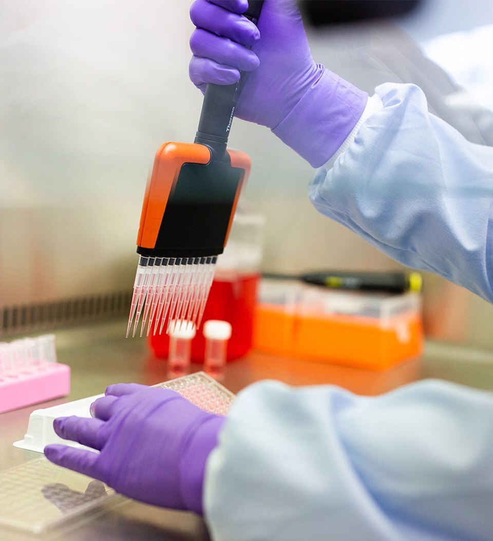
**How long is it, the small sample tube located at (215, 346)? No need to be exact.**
58 mm

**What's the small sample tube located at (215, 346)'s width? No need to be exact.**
21 mm

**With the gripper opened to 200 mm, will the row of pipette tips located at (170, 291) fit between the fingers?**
Yes

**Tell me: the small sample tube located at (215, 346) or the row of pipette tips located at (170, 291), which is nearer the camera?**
The row of pipette tips

